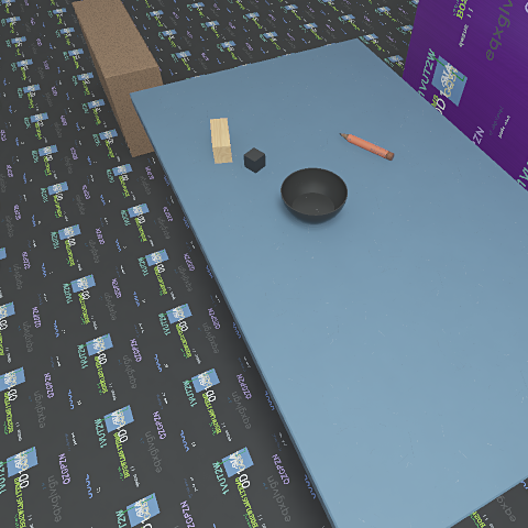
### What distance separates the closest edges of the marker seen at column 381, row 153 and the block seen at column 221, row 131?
19.7 cm

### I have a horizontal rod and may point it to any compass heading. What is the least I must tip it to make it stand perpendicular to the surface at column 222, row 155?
0°

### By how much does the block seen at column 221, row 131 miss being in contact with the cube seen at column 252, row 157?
2.5 cm

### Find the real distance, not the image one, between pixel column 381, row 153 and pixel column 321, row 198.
15.2 cm

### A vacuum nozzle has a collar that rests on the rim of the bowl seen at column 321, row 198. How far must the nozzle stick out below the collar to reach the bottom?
3.7 cm

